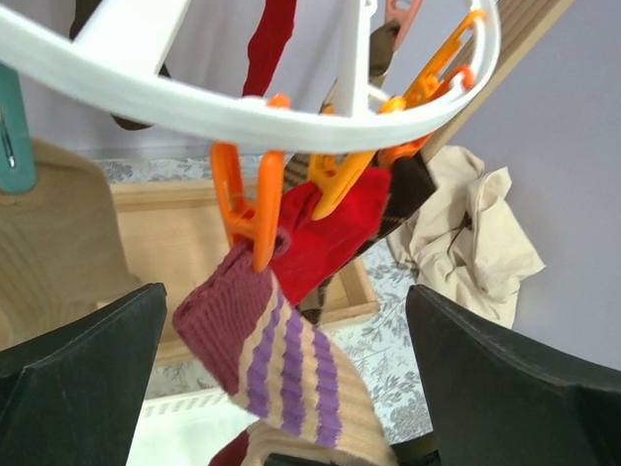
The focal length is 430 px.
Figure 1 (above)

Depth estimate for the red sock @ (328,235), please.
25.4 cm.
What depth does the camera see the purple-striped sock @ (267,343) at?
21.6 cm.
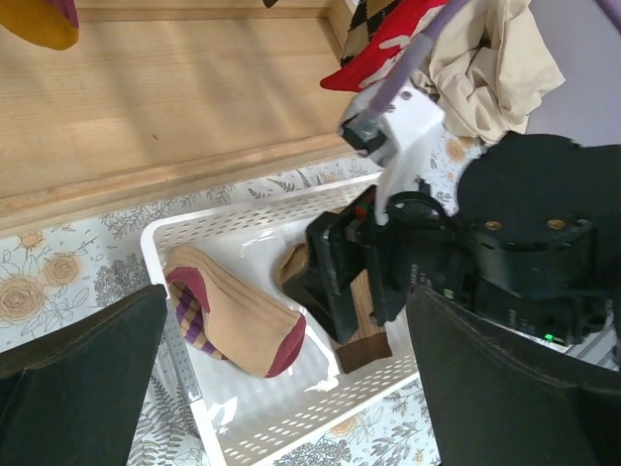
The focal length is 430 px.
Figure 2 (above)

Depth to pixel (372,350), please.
48.2 cm.
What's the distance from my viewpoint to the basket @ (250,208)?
39.6 cm.
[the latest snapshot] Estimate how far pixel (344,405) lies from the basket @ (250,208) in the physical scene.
20.0 cm.
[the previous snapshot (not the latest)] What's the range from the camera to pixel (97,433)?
9.5 cm.
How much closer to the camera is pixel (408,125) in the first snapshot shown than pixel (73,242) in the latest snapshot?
20.8 cm.
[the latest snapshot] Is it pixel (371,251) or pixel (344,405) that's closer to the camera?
Pixel (371,251).
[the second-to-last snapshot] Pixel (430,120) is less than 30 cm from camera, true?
Yes.
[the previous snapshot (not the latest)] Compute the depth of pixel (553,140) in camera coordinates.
67.5 cm.
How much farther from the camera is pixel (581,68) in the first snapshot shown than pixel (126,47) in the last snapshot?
15.6 cm.
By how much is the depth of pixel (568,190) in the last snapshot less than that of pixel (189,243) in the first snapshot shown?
42.1 cm.
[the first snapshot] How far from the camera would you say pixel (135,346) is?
11.9 cm.
